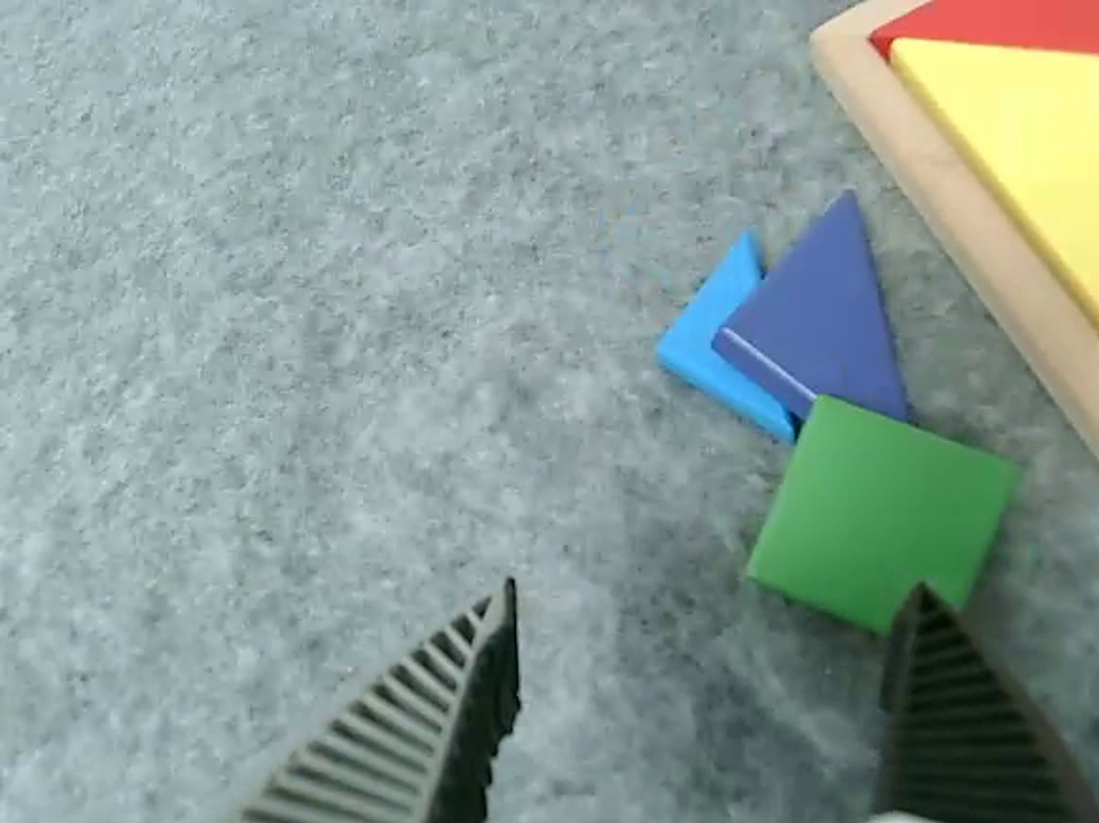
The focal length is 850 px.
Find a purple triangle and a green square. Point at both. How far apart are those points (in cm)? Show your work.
Purple triangle: pixel (818, 320), depth: about 14.7 cm
Green square: pixel (882, 509), depth: about 13.0 cm
Difference in the image plane: about 3.2 cm
Depth difference = 14.7 - 13.0 = 1.7 cm
Total distance = sqrt(difference in the image plane^2 + depth difference^2) = sqrt(3.2^2 + 1.7^2) = 3.6 cm
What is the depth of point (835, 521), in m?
0.131
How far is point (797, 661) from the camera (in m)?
0.137
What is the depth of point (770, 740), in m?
0.134
